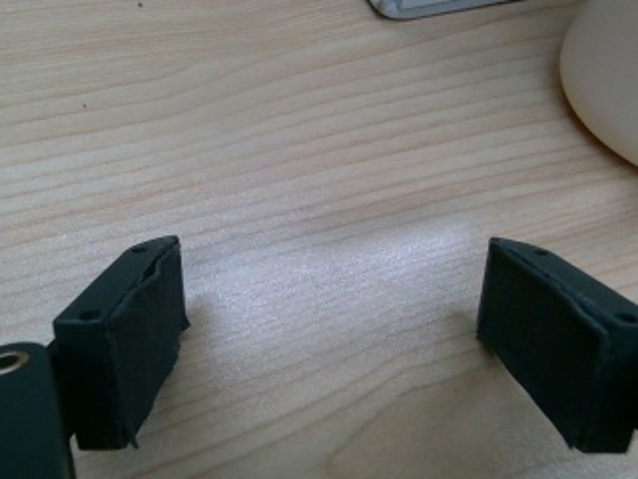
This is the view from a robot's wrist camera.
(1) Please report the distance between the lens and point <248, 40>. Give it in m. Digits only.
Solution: 0.156
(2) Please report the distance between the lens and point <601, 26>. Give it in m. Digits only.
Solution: 0.131
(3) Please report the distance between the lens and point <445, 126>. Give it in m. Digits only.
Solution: 0.142
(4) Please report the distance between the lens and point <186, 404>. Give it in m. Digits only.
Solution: 0.097
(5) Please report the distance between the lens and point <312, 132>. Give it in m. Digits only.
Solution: 0.137
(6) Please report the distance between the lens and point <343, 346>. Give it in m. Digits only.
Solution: 0.106
